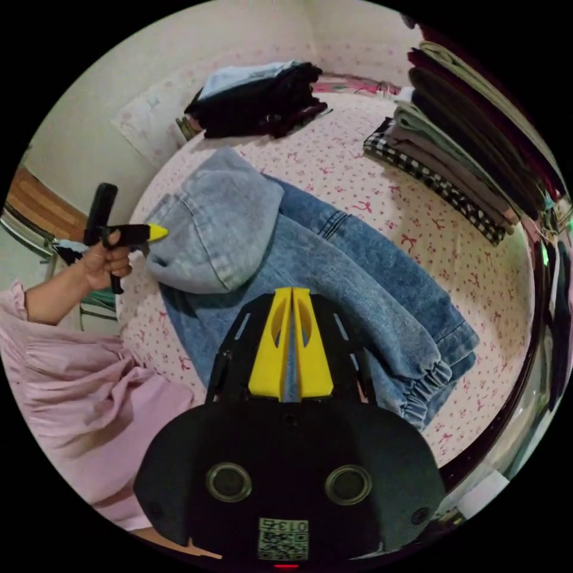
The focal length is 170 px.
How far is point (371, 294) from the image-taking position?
20.3 centimetres

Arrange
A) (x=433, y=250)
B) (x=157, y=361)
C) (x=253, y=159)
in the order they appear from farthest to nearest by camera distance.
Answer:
(x=253, y=159), (x=157, y=361), (x=433, y=250)

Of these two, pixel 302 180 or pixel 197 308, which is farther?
pixel 302 180

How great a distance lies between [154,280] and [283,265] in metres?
0.368

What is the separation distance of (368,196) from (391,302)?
23.8cm

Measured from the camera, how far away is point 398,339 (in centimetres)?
19.3

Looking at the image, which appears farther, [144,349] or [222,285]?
[144,349]

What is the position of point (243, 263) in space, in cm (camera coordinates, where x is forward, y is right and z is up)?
(22.6, -6.1, 3.9)

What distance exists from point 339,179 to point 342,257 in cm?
23.6

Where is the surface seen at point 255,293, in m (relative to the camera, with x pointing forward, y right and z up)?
(0.238, -0.047, -0.002)

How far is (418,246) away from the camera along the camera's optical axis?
0.830 feet

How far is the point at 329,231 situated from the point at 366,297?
4.46 inches

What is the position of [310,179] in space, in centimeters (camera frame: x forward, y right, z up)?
(33.6, 5.4, 26.0)

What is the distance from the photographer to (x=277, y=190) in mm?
260

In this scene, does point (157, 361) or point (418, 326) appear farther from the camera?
point (157, 361)

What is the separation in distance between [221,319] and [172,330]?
17.4 cm

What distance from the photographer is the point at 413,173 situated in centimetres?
27.8

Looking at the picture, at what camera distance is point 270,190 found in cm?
25.3

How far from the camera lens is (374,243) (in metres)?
0.227

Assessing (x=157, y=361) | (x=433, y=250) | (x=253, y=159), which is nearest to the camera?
(x=433, y=250)

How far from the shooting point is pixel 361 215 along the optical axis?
289 mm

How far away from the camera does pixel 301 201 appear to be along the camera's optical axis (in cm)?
26.5

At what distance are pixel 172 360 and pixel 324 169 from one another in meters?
0.560
